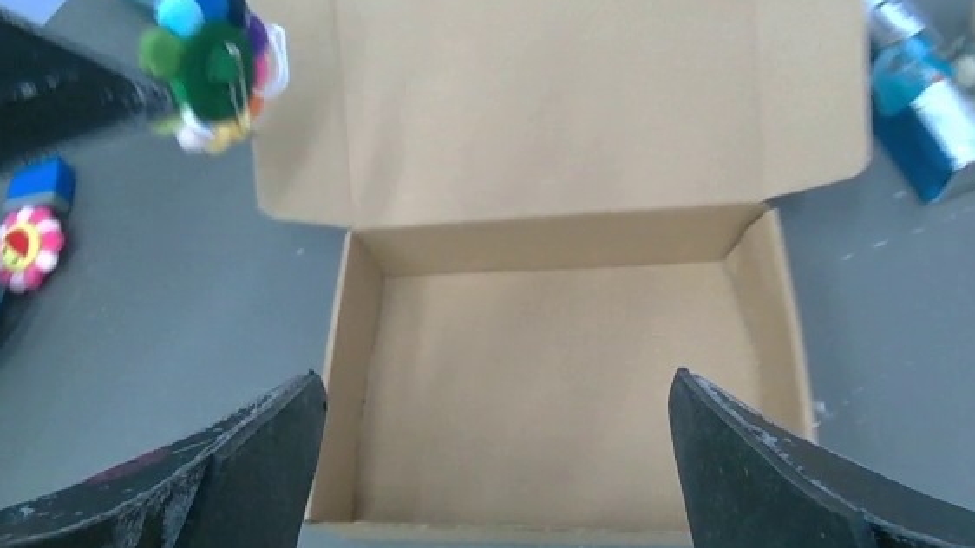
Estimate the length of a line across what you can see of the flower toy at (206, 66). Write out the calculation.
Real size ≈ 5.2 cm
Edges: (156, 26), (260, 109)
Size in pixels = sqrt((260 - 156)^2 + (109 - 26)^2) = 133 px
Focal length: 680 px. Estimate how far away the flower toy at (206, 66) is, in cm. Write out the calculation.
Depth = focal length * real size / size in pixels = 680 * 5.2 / 133 = 26.6 cm
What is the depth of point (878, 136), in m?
0.472
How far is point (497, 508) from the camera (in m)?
0.402
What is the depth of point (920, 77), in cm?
44.1
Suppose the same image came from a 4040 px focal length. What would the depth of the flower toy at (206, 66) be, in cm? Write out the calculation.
Depth = focal length * real size / size in pixels = 4040 * 5.2 / 133 = 158.0 cm
